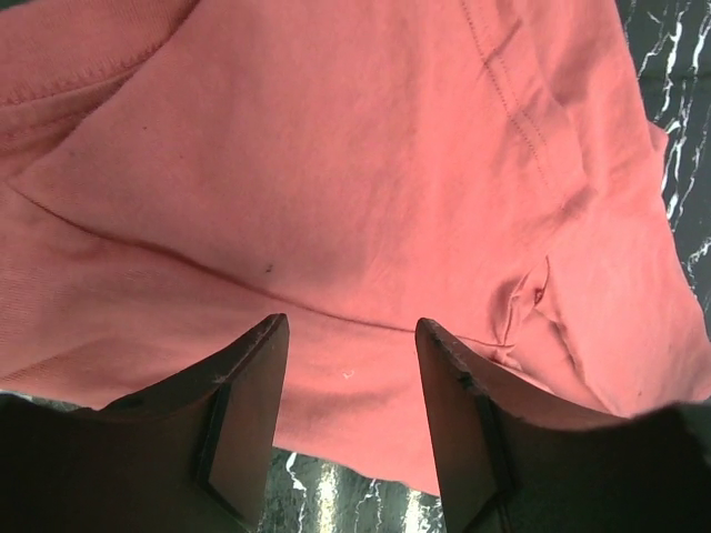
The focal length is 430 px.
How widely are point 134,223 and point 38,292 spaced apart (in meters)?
0.032

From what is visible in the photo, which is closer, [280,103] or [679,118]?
[280,103]

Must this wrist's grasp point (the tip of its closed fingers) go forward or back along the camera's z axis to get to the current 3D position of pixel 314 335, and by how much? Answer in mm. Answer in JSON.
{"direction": "forward", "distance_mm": 22}

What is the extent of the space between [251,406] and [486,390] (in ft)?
0.174

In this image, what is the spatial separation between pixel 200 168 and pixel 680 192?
14.25 inches

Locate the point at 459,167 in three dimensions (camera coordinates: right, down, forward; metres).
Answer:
(0.044, -0.044, 0.184)

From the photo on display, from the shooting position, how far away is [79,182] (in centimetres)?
11.9

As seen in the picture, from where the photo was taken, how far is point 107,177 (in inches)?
4.76

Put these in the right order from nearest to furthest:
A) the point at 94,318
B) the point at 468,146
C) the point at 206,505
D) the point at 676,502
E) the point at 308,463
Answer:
1. the point at 676,502
2. the point at 206,505
3. the point at 94,318
4. the point at 468,146
5. the point at 308,463

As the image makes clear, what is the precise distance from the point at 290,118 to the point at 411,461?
183mm

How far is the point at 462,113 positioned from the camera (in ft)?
0.577

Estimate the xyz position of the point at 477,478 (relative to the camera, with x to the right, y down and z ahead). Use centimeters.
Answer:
(2.2, 3.9, 8.0)

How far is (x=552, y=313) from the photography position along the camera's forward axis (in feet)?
0.852

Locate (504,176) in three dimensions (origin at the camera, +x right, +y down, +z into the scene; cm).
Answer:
(6.8, -4.4, 19.9)

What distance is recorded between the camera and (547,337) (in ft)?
0.880

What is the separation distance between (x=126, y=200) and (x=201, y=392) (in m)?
0.074

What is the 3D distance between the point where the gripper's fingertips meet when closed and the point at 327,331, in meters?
0.027

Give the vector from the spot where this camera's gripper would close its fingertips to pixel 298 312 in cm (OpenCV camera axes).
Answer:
(-2.0, -0.4, 1.4)

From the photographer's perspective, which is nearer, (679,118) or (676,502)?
(676,502)

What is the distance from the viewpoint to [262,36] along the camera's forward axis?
0.426 ft

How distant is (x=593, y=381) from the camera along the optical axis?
325 mm

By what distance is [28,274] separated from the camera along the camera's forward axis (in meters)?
0.120

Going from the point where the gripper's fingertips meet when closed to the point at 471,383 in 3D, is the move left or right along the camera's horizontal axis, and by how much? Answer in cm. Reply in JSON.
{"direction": "right", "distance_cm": 2.6}

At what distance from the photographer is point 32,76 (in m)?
0.113

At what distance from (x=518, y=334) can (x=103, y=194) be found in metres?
0.213

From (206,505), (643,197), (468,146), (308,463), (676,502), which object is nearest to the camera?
(676,502)
